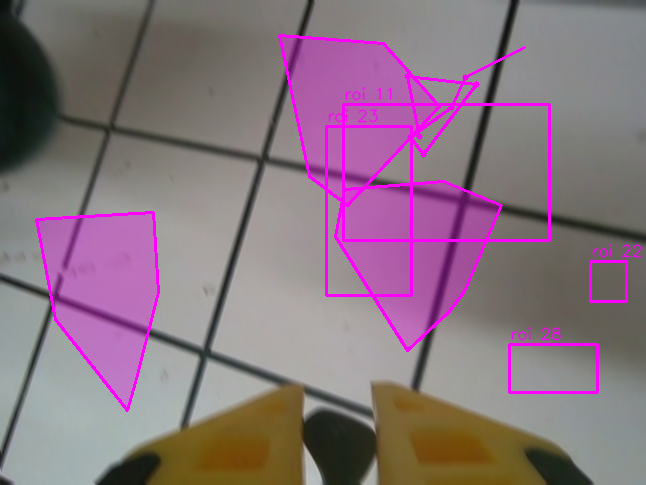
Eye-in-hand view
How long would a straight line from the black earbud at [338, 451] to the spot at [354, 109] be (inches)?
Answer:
6.5 in
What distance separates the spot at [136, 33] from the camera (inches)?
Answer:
10.1 in
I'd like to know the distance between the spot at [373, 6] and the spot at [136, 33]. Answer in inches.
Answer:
5.5 in
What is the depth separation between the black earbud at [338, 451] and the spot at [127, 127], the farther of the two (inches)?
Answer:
6.3 in
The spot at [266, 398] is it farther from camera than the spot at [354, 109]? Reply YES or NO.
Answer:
NO
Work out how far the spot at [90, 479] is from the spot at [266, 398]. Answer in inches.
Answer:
7.6 in
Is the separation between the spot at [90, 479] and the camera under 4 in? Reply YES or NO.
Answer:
NO
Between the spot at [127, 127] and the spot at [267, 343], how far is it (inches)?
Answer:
5.8 in
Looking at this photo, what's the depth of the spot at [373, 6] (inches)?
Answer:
8.5 in
